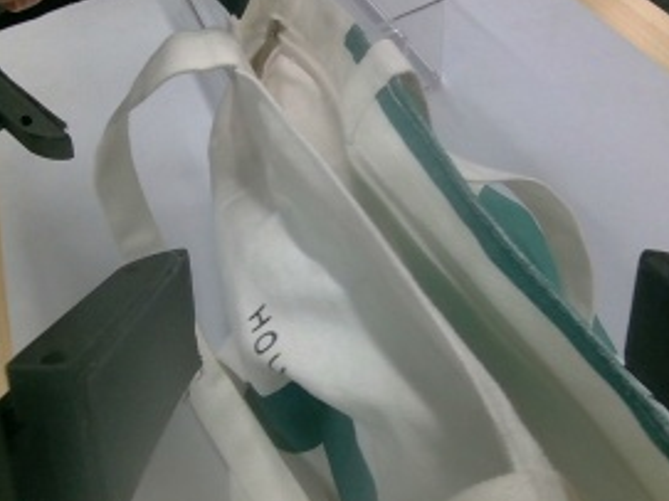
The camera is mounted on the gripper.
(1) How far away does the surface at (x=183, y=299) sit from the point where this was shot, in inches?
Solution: 3.7 in
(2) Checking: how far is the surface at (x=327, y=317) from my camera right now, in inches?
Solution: 6.6 in
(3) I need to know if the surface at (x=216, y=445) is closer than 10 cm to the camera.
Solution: no
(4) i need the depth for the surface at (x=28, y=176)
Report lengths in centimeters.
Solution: 43.4 cm
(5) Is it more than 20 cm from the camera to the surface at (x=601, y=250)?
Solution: yes
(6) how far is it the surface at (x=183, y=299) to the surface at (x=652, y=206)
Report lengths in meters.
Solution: 0.332 m
